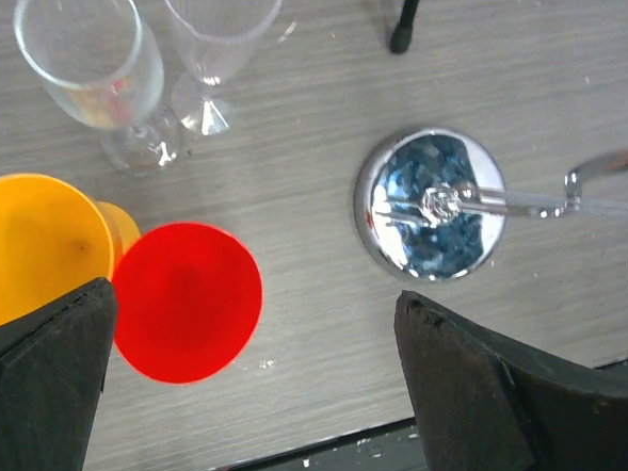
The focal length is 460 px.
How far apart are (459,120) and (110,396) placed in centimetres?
41.0

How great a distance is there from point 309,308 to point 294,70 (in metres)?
0.217

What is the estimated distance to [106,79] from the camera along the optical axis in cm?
18.0

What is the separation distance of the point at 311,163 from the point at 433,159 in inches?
4.34

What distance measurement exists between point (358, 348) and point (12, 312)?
296 millimetres

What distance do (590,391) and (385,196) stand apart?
357mm

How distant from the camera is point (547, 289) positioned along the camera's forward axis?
1.602 feet

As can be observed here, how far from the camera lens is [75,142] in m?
0.369

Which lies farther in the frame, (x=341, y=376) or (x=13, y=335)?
(x=341, y=376)

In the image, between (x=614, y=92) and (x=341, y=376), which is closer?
(x=341, y=376)

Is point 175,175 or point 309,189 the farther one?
point 309,189

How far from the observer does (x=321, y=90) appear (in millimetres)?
425

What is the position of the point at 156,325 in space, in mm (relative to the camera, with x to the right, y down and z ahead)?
(-89, 51, 251)

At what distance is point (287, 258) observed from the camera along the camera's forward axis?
41.8 cm

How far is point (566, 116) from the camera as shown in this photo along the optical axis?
49.2 cm

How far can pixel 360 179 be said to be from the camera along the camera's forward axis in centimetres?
43.0

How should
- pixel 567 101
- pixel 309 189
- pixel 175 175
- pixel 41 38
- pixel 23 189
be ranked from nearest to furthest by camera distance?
pixel 41 38 → pixel 23 189 → pixel 175 175 → pixel 309 189 → pixel 567 101

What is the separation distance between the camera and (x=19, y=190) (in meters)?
0.226

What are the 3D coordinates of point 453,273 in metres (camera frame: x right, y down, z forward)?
(0.127, 0.035, 0.440)

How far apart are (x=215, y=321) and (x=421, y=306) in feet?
0.526

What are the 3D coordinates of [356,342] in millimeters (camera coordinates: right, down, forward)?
(39, 100, 436)

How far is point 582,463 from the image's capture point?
0.218ft

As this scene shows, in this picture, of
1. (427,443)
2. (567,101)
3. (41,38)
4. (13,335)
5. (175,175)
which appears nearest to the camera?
(13,335)
